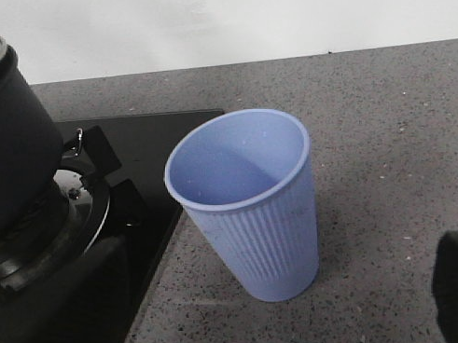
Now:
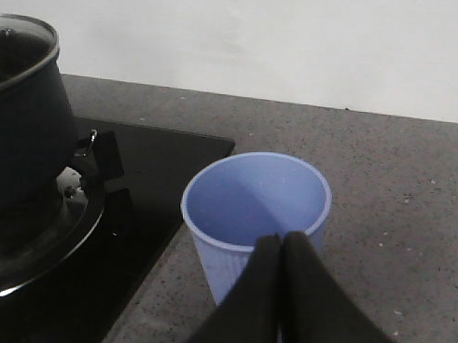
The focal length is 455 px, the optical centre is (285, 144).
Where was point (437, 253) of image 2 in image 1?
[438, 173]
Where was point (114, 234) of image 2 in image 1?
[128, 224]
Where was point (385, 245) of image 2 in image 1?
[386, 176]
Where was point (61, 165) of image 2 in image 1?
[51, 170]
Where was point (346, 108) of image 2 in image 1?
[329, 52]
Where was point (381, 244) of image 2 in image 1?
[382, 177]
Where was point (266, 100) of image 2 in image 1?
[248, 62]
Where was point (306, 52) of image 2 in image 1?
[275, 4]
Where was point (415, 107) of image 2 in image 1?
[397, 34]
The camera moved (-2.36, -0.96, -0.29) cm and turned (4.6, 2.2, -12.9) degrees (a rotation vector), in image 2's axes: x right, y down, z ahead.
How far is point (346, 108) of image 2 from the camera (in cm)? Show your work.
In image 1: (329, 52)
Lens distortion: small
Corrected for the turn = (329, 52) rotated by (-4.6, -2.2, 12.9) degrees = (326, 99)
Shift in x = 326 − 346 = -20 px
Pixels from centre = 326 − 285 = 41 px
Depth = (focal length × move right − pixels from centre × move ahead) ÷ shift = (455 × (-2.36) − 41 × (-0.29)) ÷ (-20) = (-1073.8 − (-11.89)) ÷ (-20) = -1061.91 ÷ (-20) = 53.1 cm
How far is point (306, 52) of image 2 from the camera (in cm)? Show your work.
In image 1: (275, 4)
Lens distortion: small
Corrected for the turn = (275, 4) rotated by (-4.6, -2.2, 12.9) degrees = (285, 42)
Shift in x = 285 − 306 = -21 px
Pixels from centre = 285 − 285 = 0 px
Depth = (focal length × move right − pixels from centre × move ahead) ÷ shift = (455 × (-2.36) − 0 × (-0.29)) ÷ (-21) = (-1073.8 − 0) ÷ (-21) = -1073.8 ÷ (-21) = 51.1 cm
